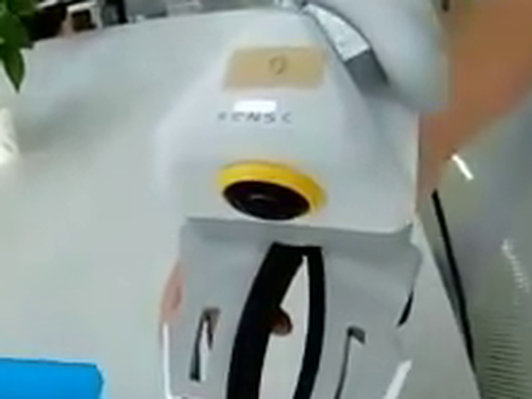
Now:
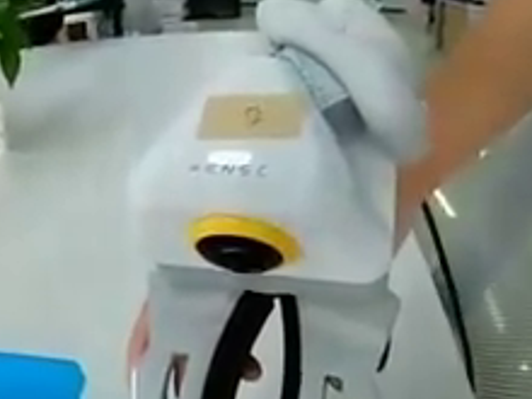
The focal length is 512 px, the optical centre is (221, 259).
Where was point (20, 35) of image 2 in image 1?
[22, 35]
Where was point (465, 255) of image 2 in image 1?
[468, 237]
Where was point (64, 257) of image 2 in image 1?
[80, 257]
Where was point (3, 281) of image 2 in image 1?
[24, 285]
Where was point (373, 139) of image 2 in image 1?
moved
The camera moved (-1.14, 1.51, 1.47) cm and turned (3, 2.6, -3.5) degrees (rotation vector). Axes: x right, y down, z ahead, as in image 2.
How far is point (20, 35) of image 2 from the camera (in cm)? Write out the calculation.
Match in image 1: (22, 35)
Lens distortion: too large to triangulate
Estimated depth ≈ 59.7 cm
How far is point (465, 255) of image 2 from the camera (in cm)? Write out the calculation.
Match in image 1: (468, 237)
Lens distortion: too large to triangulate
Estimated depth ≈ 38.2 cm
